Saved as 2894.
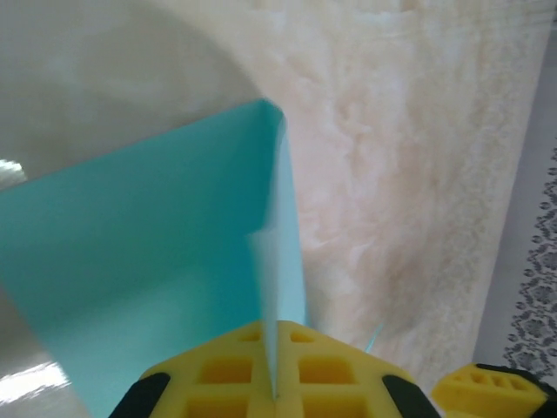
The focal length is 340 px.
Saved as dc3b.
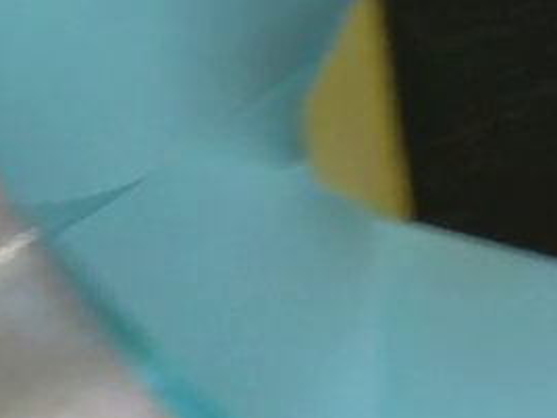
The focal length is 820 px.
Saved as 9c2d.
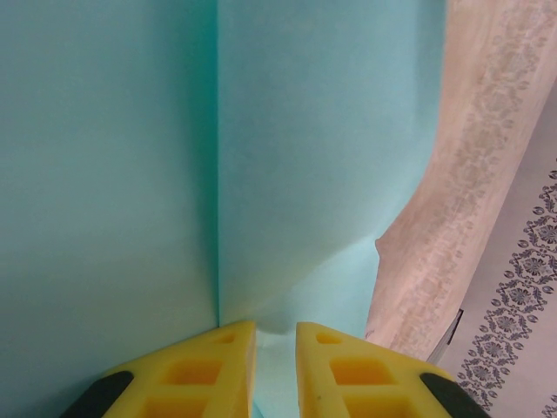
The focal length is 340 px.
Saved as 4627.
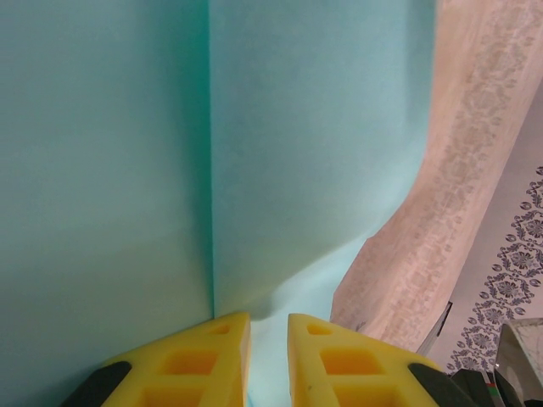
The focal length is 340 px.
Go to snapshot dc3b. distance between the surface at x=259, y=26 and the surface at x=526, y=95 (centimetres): 7.0
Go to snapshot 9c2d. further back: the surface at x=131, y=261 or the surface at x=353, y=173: surface at x=353, y=173
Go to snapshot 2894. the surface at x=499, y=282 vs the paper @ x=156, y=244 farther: surface at x=499, y=282
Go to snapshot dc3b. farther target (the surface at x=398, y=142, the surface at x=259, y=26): surface at x=259, y=26
